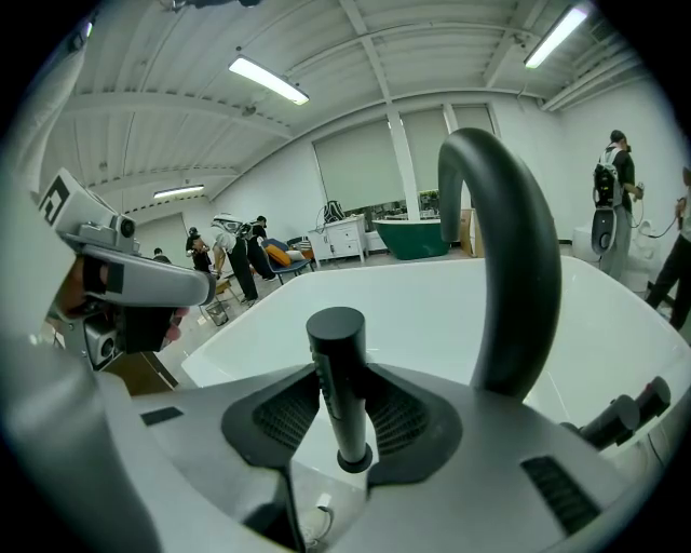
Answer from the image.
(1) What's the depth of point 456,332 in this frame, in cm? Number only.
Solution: 64.7
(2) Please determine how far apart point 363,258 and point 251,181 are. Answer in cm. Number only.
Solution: 330.0
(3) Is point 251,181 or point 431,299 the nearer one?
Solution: point 431,299
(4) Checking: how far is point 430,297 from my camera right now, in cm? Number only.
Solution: 66.0
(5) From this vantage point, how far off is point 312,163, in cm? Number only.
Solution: 278.3
